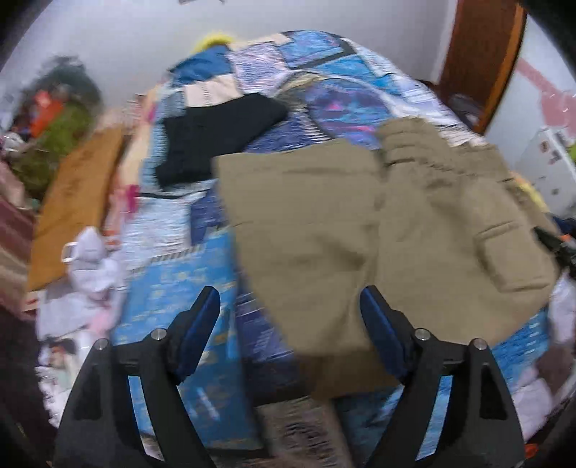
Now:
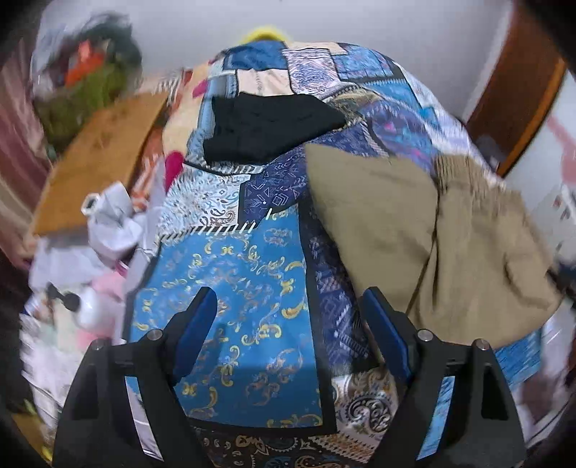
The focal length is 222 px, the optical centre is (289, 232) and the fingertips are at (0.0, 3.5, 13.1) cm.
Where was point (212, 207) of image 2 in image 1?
[166, 235]
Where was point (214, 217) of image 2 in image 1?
[168, 245]
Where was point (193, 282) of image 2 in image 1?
[156, 312]
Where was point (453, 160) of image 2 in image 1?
[398, 128]
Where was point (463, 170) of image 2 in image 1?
[412, 137]
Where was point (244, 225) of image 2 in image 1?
[196, 247]
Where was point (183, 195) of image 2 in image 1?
[145, 227]
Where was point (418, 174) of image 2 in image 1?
[355, 156]
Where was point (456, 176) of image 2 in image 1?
[402, 148]
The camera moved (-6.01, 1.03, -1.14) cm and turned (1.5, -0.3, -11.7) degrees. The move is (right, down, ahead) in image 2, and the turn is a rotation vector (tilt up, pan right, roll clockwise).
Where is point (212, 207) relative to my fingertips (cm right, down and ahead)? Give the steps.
In image 1: (166, 235)
Lens distortion: too large to triangulate
Estimated depth ≈ 27.4 cm
Right of the camera ≈ -10.0 cm
Down from the camera ≈ -3.2 cm
Offset = (right, down, depth) - fingertips = (-10.0, -3.2, 27.4) - (0.0, 3.5, 13.1) = (-10.0, -6.7, 14.3) cm
Between the fingers? no
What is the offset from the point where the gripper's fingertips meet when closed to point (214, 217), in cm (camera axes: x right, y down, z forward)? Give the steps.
In image 1: (168, 245)
Lens distortion: too large to triangulate
Estimated depth ≈ 26.6 cm
Right of the camera ≈ -9.4 cm
Down from the camera ≈ -1.9 cm
Offset = (right, down, depth) - fingertips = (-9.4, -1.9, 26.6) - (0.0, 3.5, 13.1) = (-9.4, -5.4, 13.5) cm
Between the fingers? no
